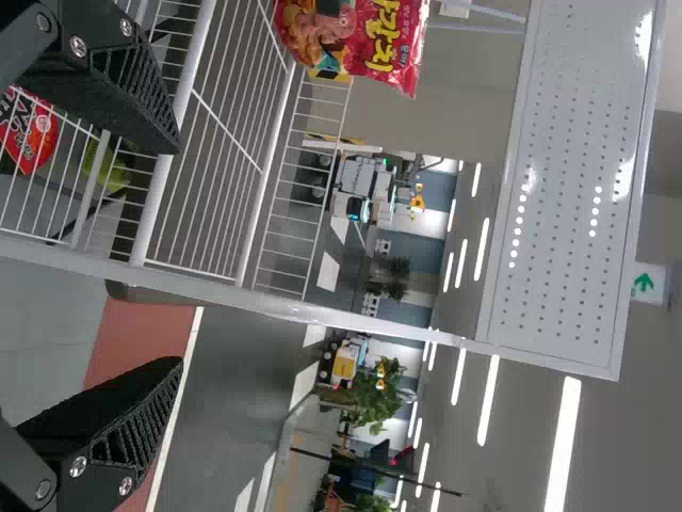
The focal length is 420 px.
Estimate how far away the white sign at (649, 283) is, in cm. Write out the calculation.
Physical size ~ 23.3 cm
Endpoints: (647, 303), (652, 263)
Apparent size = sqrt((652 - 647)**2 + (303 - 263)**2) = 40 px
Depth = focal length * physical size / apparent size = 420 * 23.3 / 40 = 244.7 cm
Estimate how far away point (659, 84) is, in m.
1.595
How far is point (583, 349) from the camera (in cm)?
55.9
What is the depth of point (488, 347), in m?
0.559
